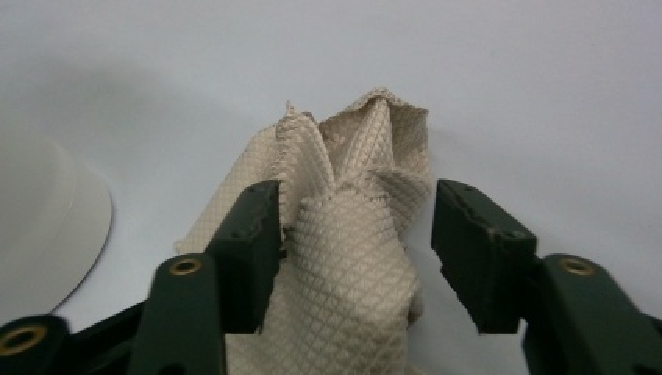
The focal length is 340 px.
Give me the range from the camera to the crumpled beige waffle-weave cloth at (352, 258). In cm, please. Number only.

8.1

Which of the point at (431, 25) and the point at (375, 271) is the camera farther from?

point at (431, 25)

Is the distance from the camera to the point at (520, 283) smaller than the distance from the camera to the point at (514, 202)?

yes

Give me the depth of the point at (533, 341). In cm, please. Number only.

6.6

